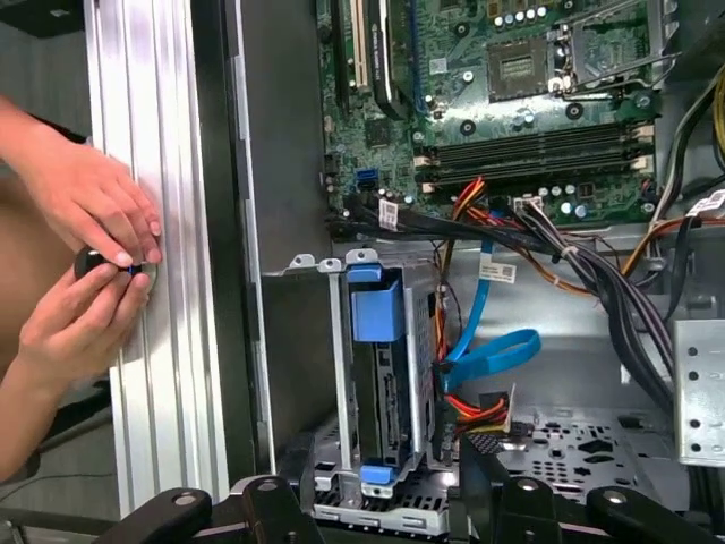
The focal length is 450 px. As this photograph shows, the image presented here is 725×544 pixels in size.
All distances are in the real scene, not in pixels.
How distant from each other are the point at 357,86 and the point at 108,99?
310 millimetres

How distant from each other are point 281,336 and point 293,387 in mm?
38

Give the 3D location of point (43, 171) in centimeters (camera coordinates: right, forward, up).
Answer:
(-31.8, 44.7, 10.6)

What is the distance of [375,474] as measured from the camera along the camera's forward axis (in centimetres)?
23.4

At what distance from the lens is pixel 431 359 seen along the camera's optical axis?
0.938ft

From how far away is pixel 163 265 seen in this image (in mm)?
476

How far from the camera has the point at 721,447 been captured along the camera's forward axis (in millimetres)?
181

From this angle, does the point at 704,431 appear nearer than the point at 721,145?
Yes

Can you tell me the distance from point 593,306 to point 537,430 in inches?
4.01

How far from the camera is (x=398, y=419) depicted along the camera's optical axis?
241mm

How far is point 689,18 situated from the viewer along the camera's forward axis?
10.16 inches

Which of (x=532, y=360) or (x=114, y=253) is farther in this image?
(x=114, y=253)

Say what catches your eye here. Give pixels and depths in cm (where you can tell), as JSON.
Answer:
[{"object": "aluminium table", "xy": [159, 135], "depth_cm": 46.9}, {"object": "blue flat cable", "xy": [499, 354]}, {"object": "case wall", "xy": [239, 227], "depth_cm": 24.1}]

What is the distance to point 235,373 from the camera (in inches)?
9.58

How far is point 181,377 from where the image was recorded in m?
0.477

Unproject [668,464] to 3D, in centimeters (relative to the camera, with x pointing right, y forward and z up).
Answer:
(18.2, 26.2, -11.0)

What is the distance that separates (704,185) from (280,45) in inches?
11.88

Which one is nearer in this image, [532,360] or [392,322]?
[392,322]
